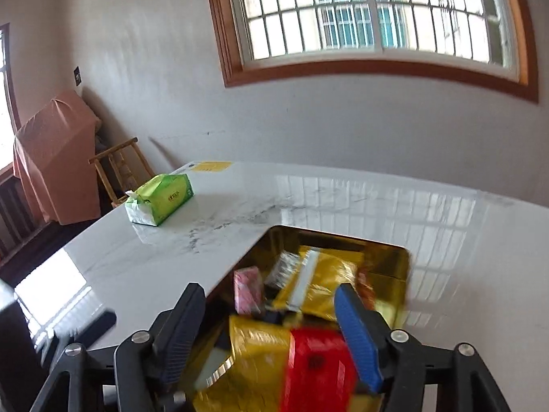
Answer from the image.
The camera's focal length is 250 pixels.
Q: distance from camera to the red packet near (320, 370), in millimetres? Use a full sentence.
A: Relative to the camera, the red packet near (320, 370) sits at a depth of 157 mm.
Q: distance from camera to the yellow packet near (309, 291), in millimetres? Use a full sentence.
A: Relative to the camera, the yellow packet near (309, 291) sits at a depth of 224 mm.
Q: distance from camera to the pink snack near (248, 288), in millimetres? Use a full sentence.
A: Relative to the camera, the pink snack near (248, 288) sits at a depth of 224 mm.
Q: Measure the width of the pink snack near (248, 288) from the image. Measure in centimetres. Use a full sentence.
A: The breadth of the pink snack near (248, 288) is about 2.6 cm.
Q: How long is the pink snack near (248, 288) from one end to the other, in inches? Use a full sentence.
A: At its longest, the pink snack near (248, 288) measures roughly 1.8 in.
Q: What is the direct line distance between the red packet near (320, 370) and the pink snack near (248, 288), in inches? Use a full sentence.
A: Taking depth into account, the red packet near (320, 370) and the pink snack near (248, 288) are 3.9 in apart.
